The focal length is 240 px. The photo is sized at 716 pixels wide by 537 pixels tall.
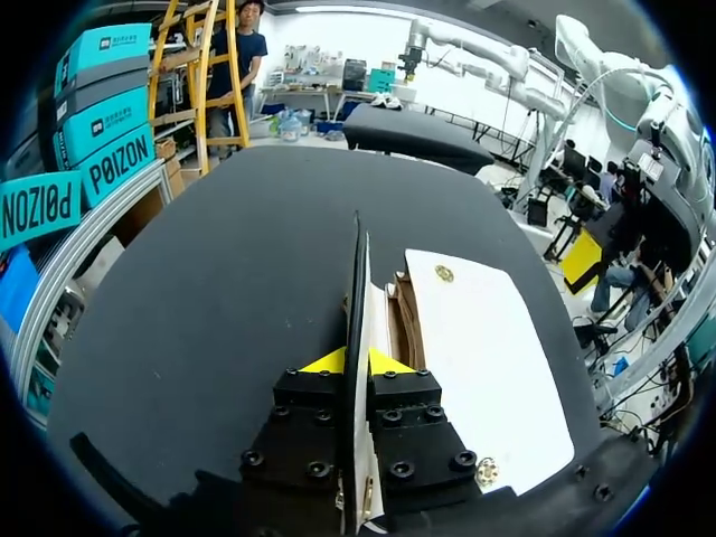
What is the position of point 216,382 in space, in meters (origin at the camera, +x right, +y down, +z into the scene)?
(-0.121, 0.099, 0.159)

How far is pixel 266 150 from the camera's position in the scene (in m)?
0.569

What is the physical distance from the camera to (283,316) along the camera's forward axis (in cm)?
21.9

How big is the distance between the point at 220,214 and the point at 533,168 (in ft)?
7.166

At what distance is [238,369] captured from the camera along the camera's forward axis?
172 millimetres

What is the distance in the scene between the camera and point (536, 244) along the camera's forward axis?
4.885ft

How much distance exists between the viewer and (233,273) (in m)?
0.248

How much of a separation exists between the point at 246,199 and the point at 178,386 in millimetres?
317

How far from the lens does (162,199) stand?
69.1cm

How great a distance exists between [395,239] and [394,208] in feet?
0.296

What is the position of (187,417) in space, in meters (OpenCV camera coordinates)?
(-0.142, 0.126, 0.128)

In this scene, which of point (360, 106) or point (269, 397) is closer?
point (269, 397)

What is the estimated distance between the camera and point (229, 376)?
0.166 meters

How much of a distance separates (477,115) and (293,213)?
197.38 inches

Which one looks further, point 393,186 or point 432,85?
point 432,85

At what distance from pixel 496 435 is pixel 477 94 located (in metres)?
5.181

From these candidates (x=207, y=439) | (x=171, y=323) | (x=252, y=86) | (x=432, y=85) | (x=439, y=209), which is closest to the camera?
(x=207, y=439)

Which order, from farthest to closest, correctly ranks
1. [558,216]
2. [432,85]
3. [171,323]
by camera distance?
[432,85]
[558,216]
[171,323]

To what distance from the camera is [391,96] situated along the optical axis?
170.9cm

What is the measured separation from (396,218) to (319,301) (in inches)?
7.83

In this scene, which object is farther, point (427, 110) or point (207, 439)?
point (427, 110)

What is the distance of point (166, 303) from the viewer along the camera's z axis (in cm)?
20.1

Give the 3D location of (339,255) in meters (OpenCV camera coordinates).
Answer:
(-0.022, -0.013, 0.289)
